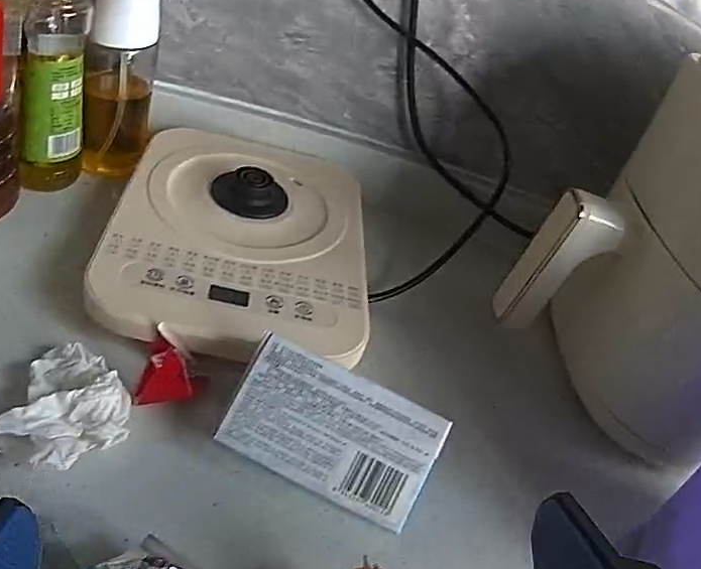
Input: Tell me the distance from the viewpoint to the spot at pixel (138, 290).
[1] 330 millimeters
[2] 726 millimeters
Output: [1] 330 millimeters
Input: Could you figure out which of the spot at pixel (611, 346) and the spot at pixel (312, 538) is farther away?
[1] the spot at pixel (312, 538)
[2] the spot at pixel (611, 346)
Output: [2] the spot at pixel (611, 346)
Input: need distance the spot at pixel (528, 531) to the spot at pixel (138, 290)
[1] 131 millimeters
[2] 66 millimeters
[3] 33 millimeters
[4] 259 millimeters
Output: [4] 259 millimeters
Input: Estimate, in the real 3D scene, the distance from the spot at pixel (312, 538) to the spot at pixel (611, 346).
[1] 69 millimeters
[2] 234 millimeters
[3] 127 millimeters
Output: [2] 234 millimeters
